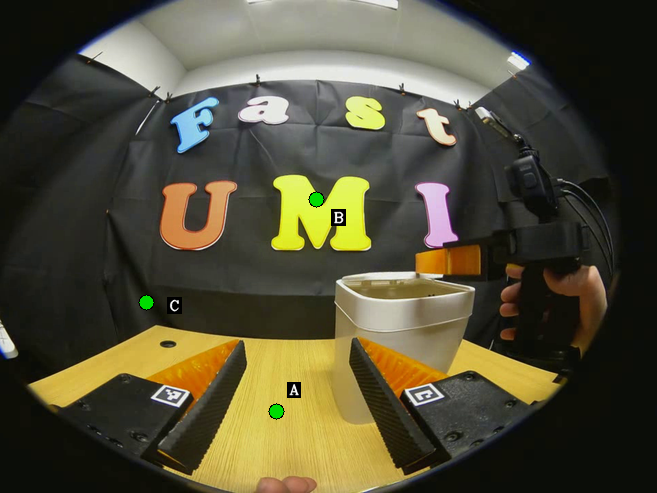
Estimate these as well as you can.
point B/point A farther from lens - Point B.
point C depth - 544 mm.
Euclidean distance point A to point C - 626 mm.
